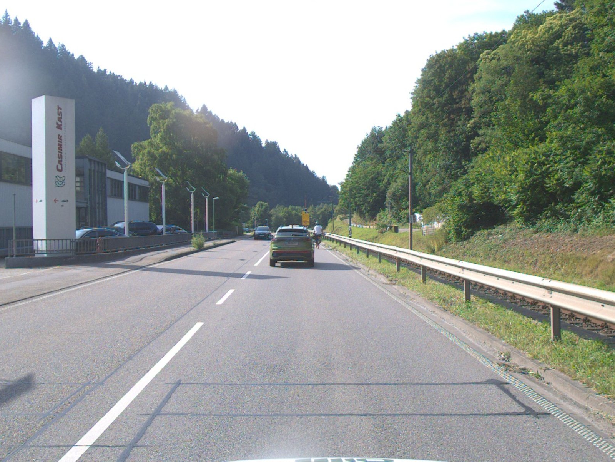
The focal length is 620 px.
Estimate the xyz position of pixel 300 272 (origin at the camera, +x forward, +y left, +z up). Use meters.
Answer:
(20.76, 0.25, -1.31)

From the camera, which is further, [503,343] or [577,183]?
[577,183]

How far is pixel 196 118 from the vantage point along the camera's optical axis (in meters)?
78.6

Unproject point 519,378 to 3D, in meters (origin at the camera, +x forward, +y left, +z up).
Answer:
(6.29, -2.16, -1.42)

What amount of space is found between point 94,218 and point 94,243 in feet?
76.1

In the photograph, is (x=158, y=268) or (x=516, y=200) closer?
(x=158, y=268)

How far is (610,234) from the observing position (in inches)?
1049

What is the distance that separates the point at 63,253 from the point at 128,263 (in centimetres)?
241

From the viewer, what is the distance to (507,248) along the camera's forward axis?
114ft

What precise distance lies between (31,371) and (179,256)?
75.9ft

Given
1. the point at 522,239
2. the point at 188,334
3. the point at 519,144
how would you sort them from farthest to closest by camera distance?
1. the point at 519,144
2. the point at 522,239
3. the point at 188,334

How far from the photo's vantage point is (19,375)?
20.9ft

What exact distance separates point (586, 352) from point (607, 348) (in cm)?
86

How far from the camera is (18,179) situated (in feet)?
119

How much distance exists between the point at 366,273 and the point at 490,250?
1915 centimetres

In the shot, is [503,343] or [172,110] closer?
[503,343]

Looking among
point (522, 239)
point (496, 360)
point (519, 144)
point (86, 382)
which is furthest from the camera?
point (519, 144)

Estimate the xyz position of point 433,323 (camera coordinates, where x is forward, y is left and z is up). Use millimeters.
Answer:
(9835, -2002, -1389)

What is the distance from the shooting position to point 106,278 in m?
17.6

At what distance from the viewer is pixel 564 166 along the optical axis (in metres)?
31.7

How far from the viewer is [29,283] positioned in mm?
16265

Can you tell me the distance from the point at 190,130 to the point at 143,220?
13523 mm

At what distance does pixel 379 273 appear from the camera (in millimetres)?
19558
